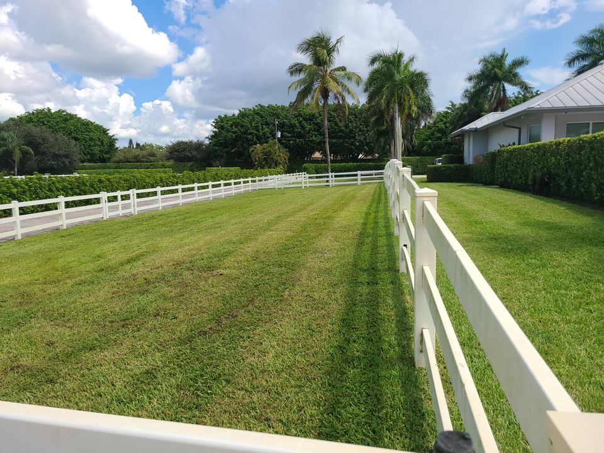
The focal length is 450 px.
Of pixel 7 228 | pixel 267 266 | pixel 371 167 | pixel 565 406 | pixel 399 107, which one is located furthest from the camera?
pixel 371 167

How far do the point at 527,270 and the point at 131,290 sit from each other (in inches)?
190

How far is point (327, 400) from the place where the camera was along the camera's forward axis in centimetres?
289

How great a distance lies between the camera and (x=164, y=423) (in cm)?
113

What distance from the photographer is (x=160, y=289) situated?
5512 millimetres

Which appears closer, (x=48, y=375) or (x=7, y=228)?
(x=48, y=375)

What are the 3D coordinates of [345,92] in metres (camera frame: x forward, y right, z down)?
(37.34, 3.61, -11.24)

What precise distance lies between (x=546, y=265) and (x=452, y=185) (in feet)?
60.5

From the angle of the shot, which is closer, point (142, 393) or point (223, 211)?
point (142, 393)

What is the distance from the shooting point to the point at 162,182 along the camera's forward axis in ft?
85.6

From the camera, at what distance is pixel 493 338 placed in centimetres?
124

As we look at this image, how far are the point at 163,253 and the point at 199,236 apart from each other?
1.59 meters

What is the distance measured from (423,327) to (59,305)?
418cm

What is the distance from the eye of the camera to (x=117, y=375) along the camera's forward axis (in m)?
3.38

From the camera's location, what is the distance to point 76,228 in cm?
1182

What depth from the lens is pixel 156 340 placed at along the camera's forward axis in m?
3.98

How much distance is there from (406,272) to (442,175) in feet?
81.9

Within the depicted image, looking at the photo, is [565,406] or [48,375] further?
[48,375]

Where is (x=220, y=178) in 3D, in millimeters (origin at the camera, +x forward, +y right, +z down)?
(34500, -6297, -3720)

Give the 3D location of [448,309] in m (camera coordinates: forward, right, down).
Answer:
(4.21, 1.38, 0.78)

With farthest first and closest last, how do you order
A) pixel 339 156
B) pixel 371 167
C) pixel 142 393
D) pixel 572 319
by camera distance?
pixel 339 156 → pixel 371 167 → pixel 572 319 → pixel 142 393

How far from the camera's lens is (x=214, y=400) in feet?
9.72

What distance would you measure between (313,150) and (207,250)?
5669 cm
